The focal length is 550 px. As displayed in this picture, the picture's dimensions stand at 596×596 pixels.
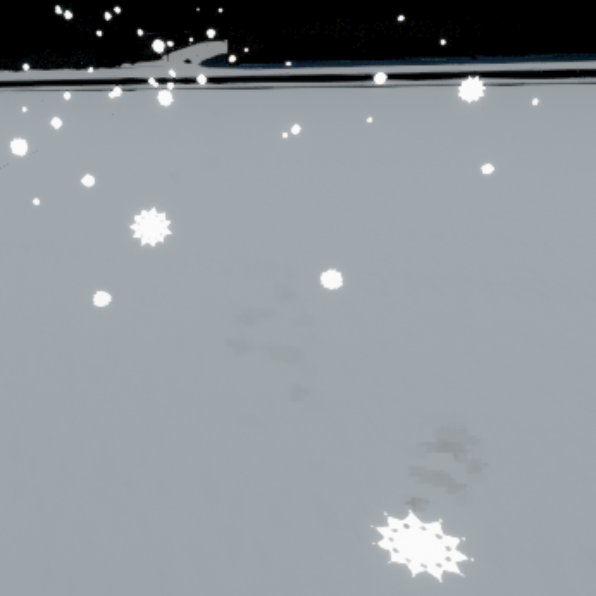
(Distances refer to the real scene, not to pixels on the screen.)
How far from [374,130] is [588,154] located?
10.9 ft

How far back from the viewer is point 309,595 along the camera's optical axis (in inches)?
100

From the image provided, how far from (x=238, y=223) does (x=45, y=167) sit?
13.9 feet

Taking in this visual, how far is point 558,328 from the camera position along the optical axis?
4.58 m

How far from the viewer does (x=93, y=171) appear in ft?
27.4

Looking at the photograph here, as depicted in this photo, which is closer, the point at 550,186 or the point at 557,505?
the point at 557,505

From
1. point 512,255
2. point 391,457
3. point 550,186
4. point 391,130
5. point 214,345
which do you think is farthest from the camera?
point 391,130

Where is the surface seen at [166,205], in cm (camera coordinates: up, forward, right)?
(120, 698, -173)

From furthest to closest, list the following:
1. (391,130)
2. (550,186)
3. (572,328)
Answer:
(391,130) > (550,186) > (572,328)

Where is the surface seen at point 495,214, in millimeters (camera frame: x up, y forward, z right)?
(942, 6663, 2157)

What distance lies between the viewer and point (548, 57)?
15.5m

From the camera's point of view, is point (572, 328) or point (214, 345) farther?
point (572, 328)

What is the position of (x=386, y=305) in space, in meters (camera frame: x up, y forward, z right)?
(-0.07, 4.86, 0.72)

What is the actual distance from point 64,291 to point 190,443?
2.46 m

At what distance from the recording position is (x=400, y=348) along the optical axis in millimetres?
4294

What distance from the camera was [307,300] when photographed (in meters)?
4.91

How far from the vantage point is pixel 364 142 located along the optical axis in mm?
9557

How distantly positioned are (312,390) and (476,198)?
4.28 m

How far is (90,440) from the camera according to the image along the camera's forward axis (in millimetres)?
3309

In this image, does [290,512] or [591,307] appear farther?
[591,307]

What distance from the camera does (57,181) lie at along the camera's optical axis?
793 centimetres

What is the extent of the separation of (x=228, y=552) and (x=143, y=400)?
1325 mm

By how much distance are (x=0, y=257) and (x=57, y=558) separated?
13.3ft
